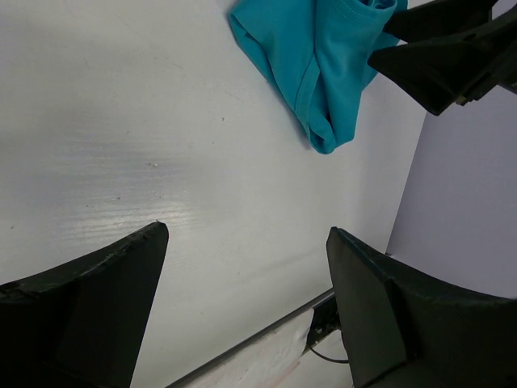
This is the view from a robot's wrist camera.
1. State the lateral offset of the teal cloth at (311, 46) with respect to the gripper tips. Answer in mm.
right: 54
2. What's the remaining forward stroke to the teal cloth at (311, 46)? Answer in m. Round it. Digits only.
0.22
